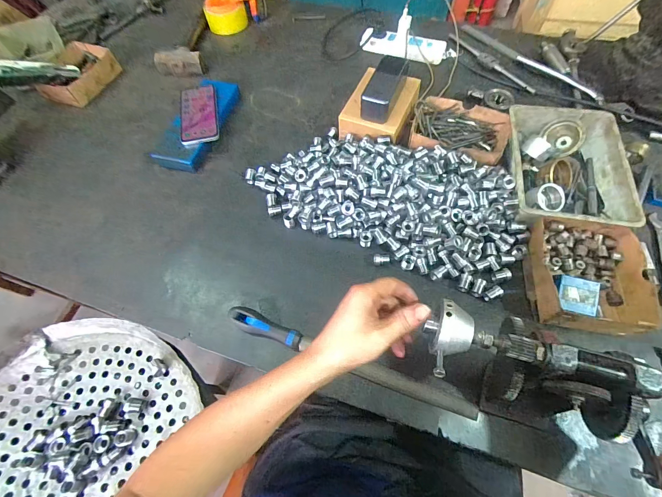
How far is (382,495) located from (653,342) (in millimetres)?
435

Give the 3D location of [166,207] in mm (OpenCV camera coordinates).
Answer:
(-309, -76, 577)

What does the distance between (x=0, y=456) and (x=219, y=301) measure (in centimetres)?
35.5

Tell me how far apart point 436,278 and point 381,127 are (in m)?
0.31

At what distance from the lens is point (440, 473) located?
1.513ft

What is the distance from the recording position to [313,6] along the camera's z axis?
0.91m

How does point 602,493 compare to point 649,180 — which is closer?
point 602,493

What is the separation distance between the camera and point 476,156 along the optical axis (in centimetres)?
55.9

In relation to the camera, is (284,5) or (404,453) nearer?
(404,453)

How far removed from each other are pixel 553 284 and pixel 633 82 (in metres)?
0.61

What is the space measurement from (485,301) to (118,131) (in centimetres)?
80.7

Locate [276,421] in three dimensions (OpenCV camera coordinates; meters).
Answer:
(-0.051, 0.163, 0.291)

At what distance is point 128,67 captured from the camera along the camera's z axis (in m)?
0.81

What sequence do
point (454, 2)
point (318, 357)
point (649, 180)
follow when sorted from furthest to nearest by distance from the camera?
point (454, 2) → point (649, 180) → point (318, 357)

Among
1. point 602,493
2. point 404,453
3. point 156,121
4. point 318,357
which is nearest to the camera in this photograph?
point 318,357

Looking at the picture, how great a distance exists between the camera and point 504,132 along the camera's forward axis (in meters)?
0.61

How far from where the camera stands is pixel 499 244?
19.80 inches

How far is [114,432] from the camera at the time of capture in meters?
0.44

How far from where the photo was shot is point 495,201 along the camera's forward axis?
522 mm

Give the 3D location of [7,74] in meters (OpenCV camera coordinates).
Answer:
(-0.682, -0.366, 0.648)

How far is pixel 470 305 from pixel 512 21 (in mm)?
2172

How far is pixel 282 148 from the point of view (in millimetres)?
655

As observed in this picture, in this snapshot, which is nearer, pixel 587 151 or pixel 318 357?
pixel 318 357
